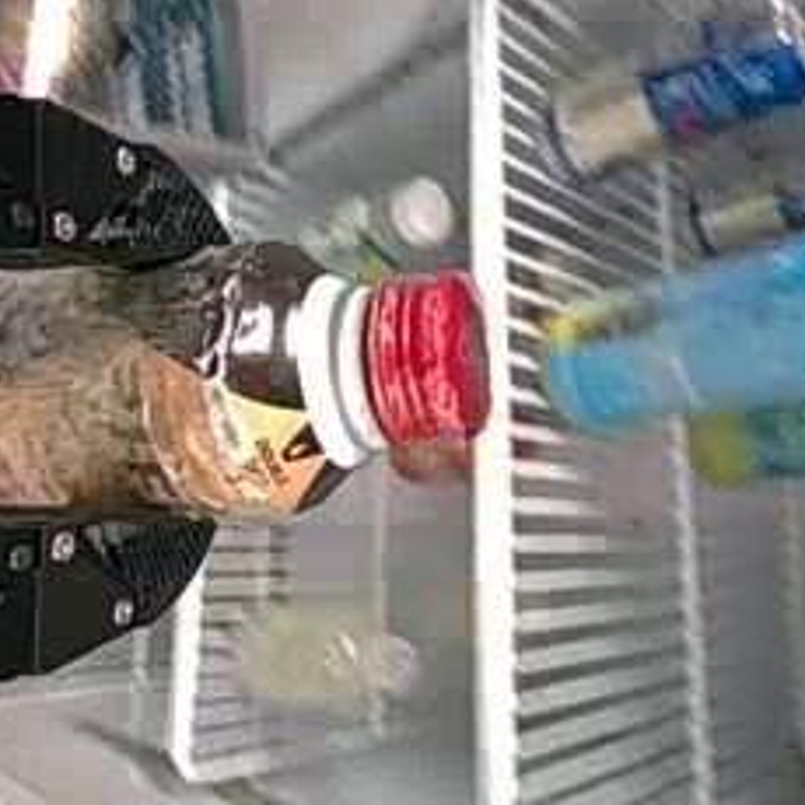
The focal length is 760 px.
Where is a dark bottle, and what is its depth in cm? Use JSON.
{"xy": [57, 386], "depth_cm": 15.6}
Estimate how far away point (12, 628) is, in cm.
12.1
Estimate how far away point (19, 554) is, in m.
0.123
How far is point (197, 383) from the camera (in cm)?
14.4
